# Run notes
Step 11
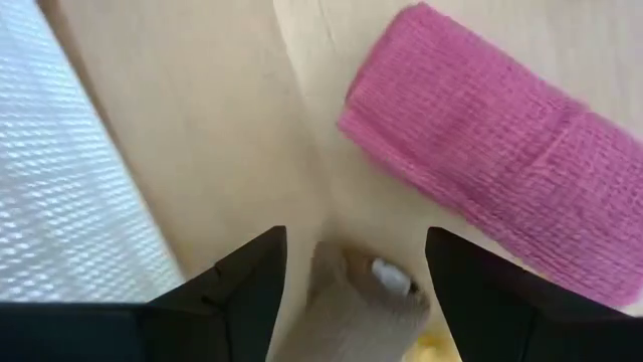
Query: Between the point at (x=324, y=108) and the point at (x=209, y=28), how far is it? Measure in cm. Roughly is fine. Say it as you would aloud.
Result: Seven centimetres.
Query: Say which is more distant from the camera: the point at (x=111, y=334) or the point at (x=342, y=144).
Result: The point at (x=342, y=144).
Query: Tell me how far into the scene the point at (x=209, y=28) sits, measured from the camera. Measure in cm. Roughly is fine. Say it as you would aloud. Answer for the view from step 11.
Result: Fifteen centimetres.
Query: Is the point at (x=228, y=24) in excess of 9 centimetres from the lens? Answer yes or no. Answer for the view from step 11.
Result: Yes.
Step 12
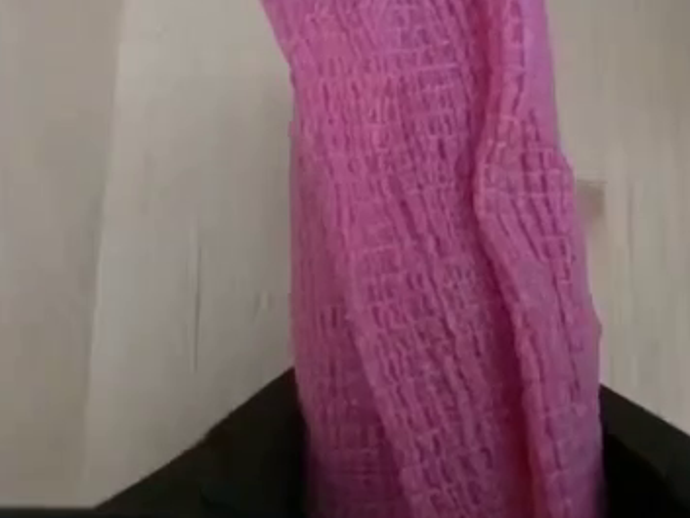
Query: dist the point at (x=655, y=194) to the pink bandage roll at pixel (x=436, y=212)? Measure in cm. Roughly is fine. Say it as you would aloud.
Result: Eight centimetres.
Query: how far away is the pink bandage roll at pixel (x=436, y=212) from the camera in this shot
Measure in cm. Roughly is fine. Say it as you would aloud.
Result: Eight centimetres.
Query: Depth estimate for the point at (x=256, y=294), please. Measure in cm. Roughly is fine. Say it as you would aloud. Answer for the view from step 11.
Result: Seven centimetres.
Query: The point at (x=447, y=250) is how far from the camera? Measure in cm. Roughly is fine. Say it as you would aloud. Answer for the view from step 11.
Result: Nine centimetres.
